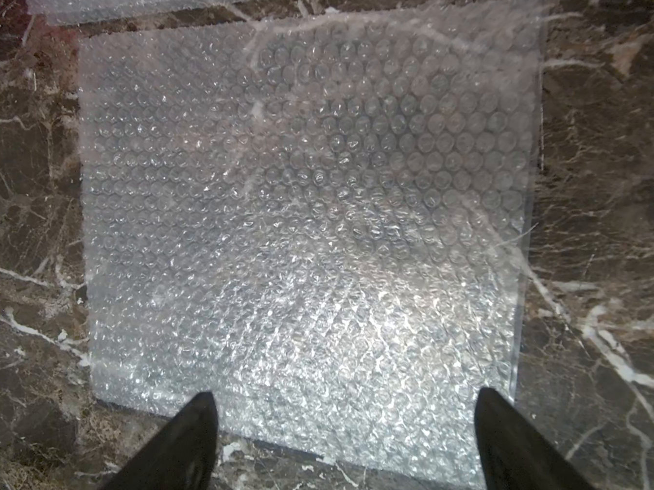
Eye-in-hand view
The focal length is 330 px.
Should the hand be moved left or right to match up with the bubble wrap at [309, 166]? -> left
If the end effector travels 0.09 m straight along where it's pointed, does it stop short of the bubble wrap at [309, 166]? Write 1 for yes and 0 for no. -> 1
Would you say the end effector should go up or down, in its camera view, to point directly at the bubble wrap at [309, 166]? -> up
